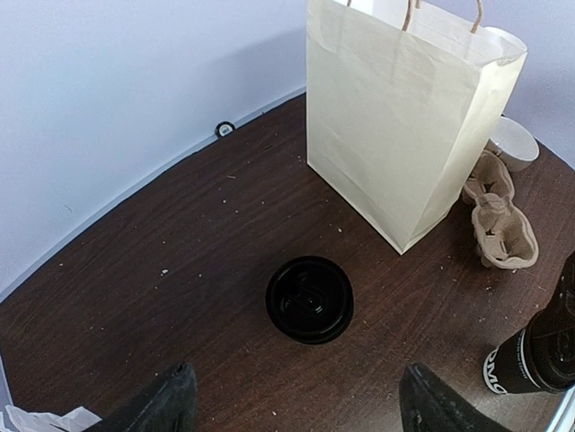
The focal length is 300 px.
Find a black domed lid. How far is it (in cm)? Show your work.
Pixel: (310, 296)
Endpoints: (309, 256), (309, 343)
Apparent size = 343 - 256 = 87 px
True size ≈ 9.0 cm
Distance from the camera = focal length * true size / apparent size = 300 * 9.0 / 87 = 31.0 cm
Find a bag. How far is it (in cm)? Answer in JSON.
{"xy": [410, 85], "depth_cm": 21.8}
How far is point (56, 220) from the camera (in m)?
0.417
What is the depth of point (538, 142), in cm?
50.9
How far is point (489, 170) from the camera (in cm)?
43.2
